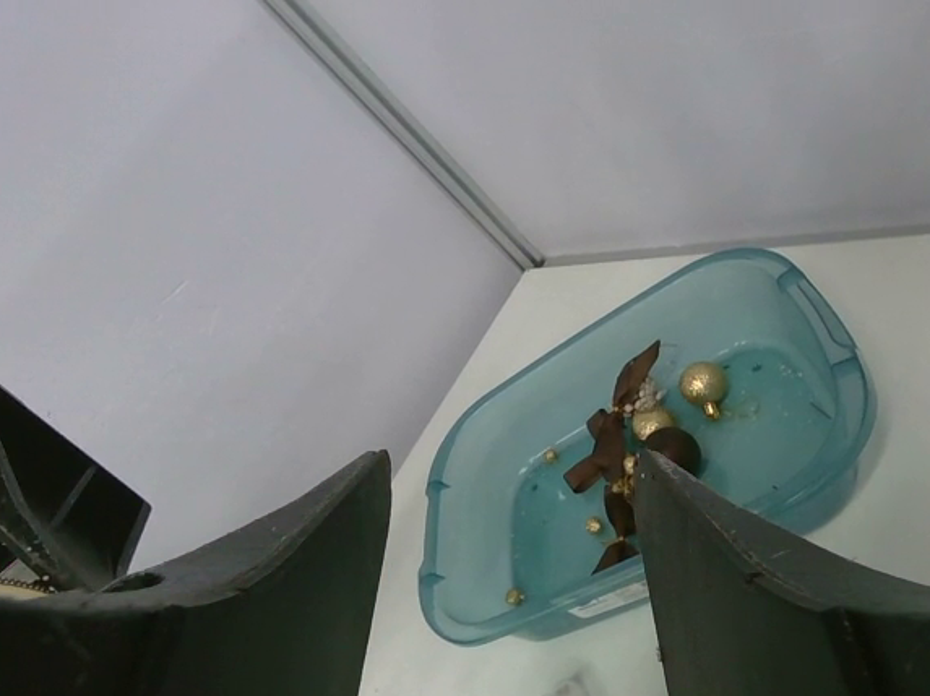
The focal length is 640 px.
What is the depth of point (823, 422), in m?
0.45
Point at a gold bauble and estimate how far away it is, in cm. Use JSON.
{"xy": [705, 380], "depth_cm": 51.5}
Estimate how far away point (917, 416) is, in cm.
41.2
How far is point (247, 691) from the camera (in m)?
0.07
